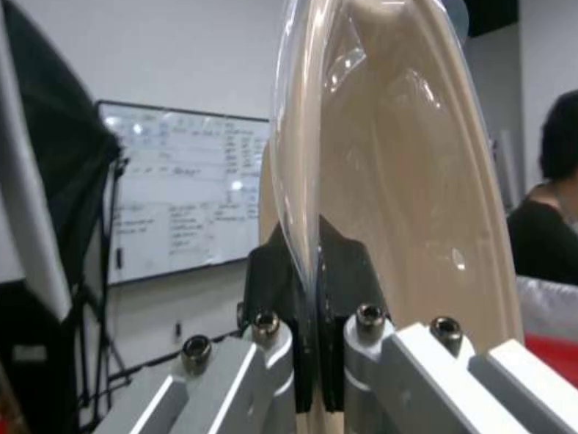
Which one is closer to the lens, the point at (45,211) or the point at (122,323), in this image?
the point at (45,211)
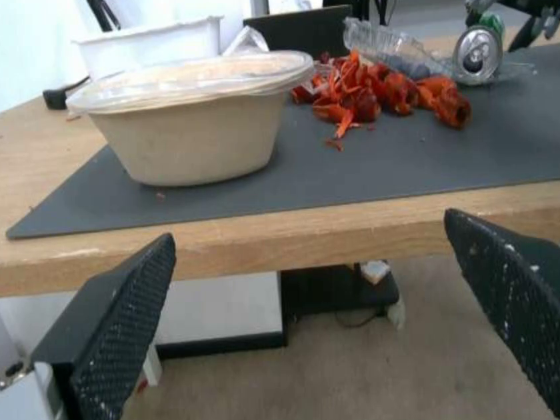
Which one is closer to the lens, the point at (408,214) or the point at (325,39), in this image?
the point at (408,214)
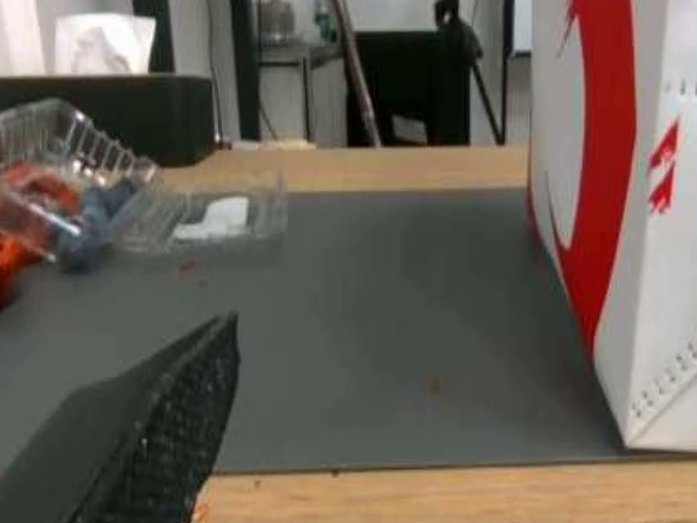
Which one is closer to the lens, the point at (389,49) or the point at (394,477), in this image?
the point at (394,477)
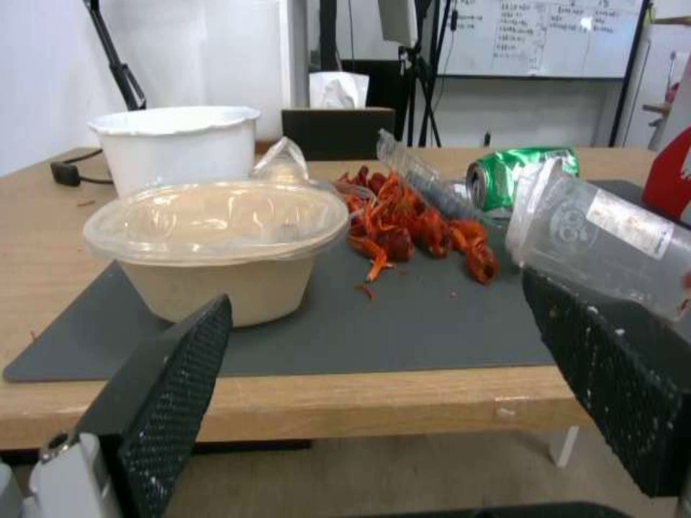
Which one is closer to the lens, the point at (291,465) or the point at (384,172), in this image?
the point at (384,172)
